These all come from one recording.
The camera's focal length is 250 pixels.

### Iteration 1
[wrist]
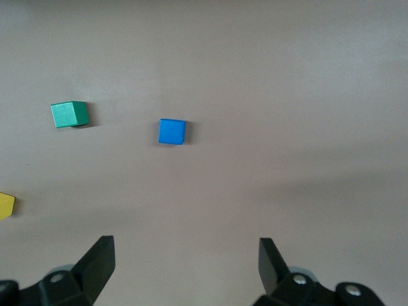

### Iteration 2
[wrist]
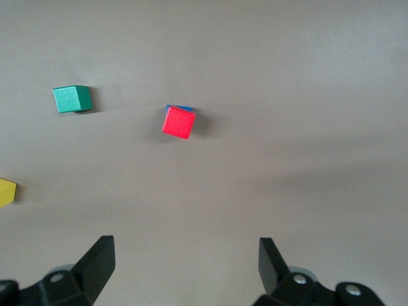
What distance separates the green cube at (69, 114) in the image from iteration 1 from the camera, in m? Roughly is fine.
0.50 m
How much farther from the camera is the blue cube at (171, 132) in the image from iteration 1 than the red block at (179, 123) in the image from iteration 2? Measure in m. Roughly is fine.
0.07 m
